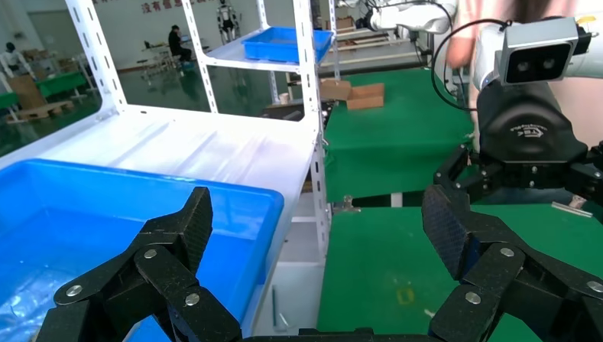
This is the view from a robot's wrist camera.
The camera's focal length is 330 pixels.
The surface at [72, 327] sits 7.6cm from the camera.
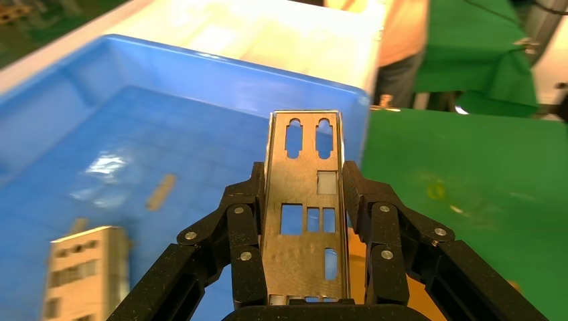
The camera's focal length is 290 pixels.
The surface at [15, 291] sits 22.2cm from the camera.
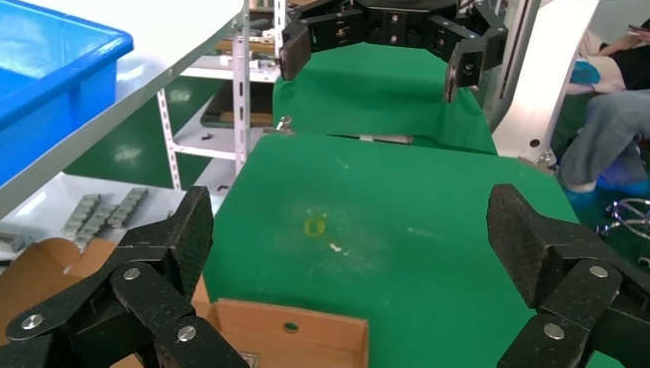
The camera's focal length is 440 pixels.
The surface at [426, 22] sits 30.2cm from the camera.
